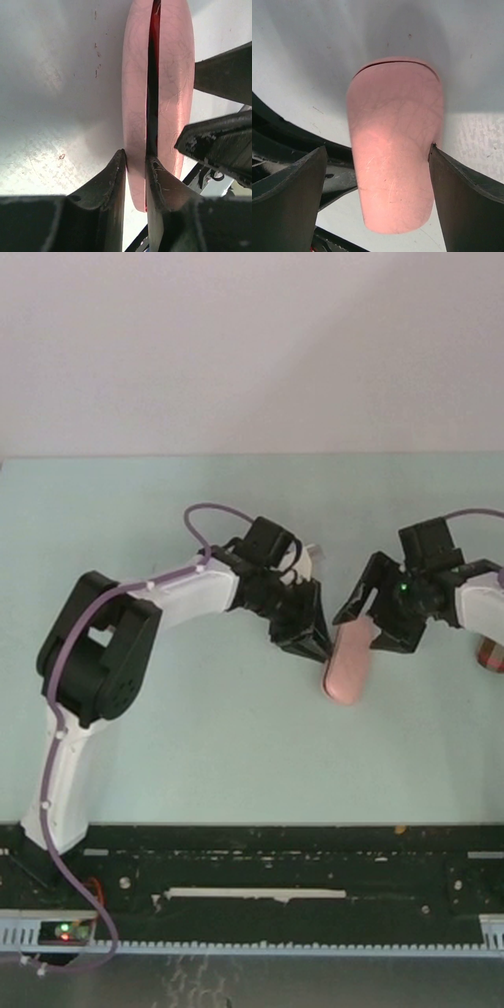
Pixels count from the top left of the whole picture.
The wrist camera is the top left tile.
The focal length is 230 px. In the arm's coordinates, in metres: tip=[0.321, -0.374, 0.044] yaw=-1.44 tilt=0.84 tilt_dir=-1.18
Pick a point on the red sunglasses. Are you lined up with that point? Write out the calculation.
Red sunglasses: at (155, 23)
Going straight down, the gripper lands at: (105, 133)
Error right in the picture ≈ 0.016 m
Error up in the picture ≈ 0.078 m
Picture right, in the arm's axes = (cos(yaw), sin(yaw)) = (cos(-1.44), sin(-1.44)) = (0.130, -0.991)
Picture up, in the arm's axes = (-sin(yaw), cos(yaw)) = (0.991, 0.130)
Move = error right · picture right + error up · picture up = 0.016 · (0.130, -0.991) + 0.078 · (0.991, 0.130) = (0.079, -0.006) m
New position = tip + move = (0.321, -0.374) + (0.079, -0.006) = (0.400, -0.380) m
Distance to move = √(0.079² + (-0.006)²) = 0.079 m
Lined up (within 0.02 m)? 0.079 ≥ 0.02, so no
